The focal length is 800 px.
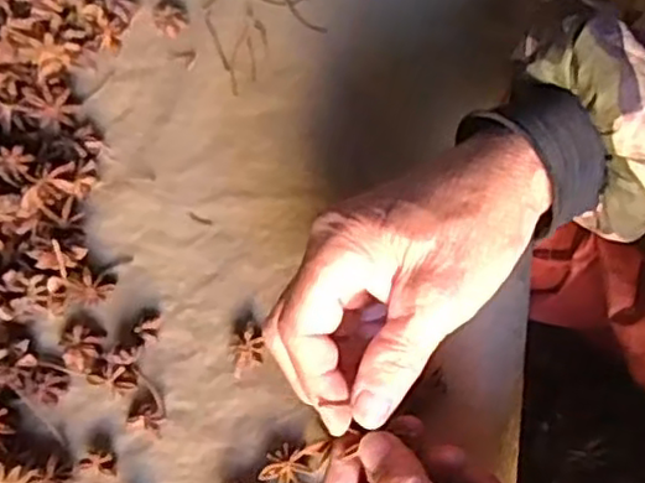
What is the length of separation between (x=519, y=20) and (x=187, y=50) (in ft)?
0.645

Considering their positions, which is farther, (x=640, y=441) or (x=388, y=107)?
(x=640, y=441)

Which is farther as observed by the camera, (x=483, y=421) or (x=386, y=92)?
(x=386, y=92)

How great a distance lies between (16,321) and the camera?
0.457 metres

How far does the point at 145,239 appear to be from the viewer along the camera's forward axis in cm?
46.8

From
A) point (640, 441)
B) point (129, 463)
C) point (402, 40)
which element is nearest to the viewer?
point (129, 463)

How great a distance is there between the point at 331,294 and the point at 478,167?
0.076m

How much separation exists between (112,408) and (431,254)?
0.703 ft

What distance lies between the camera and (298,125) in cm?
47.2

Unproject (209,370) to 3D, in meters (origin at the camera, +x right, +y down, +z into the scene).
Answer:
(-0.058, 0.069, 0.427)

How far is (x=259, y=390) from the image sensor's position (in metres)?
0.414

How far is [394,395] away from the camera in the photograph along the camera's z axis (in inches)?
12.47

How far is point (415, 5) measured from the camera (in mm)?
483

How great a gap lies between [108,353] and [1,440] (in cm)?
6.5

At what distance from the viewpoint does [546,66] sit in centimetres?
32.9

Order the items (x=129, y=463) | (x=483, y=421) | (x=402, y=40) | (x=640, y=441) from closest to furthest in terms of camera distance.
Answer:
(x=483, y=421) < (x=129, y=463) < (x=402, y=40) < (x=640, y=441)

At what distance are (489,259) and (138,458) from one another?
0.218 meters

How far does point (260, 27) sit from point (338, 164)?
4.13 inches

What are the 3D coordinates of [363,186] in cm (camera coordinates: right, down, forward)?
(2.3, -2.9, 44.8)

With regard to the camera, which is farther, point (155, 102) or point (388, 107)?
point (155, 102)

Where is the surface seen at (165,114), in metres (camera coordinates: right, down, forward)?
(-0.089, -0.072, 0.498)

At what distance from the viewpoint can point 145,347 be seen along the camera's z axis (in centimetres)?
43.7

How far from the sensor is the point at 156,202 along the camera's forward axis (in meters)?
0.474
